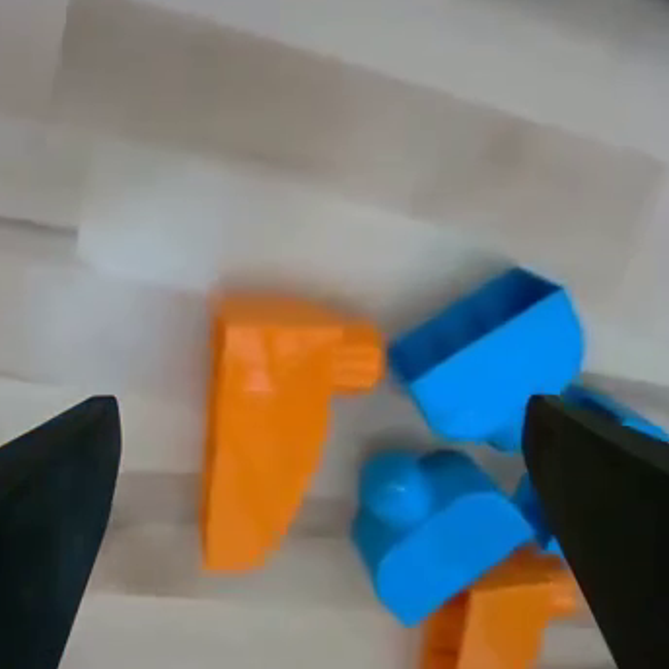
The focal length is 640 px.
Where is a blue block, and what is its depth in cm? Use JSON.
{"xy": [442, 528], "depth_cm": 23.9}
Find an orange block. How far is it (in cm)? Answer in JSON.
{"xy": [300, 354], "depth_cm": 20.7}
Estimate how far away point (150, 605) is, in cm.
26.4
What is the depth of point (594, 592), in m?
0.09
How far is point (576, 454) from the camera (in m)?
0.09
